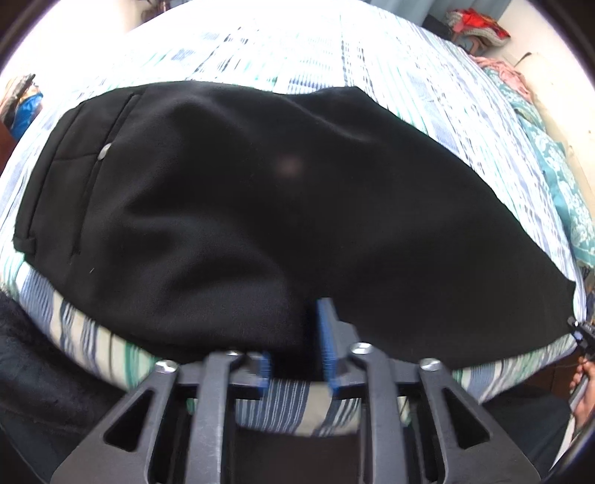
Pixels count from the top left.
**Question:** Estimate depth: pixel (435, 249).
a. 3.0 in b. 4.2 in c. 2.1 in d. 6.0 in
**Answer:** d

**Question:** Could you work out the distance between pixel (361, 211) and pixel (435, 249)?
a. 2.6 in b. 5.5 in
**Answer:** a

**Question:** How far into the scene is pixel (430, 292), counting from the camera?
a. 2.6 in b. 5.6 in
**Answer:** b

